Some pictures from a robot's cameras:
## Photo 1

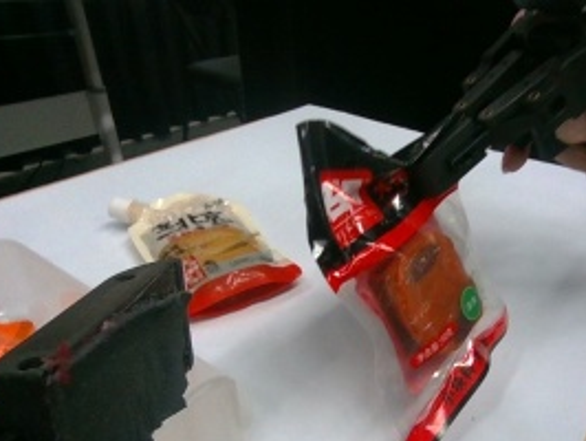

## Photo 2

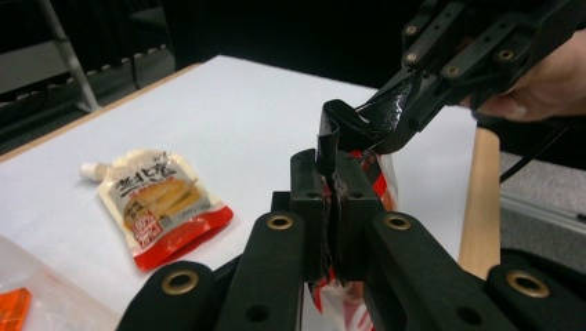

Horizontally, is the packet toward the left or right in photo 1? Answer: right
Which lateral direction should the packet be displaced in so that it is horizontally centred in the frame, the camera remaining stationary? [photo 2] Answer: right
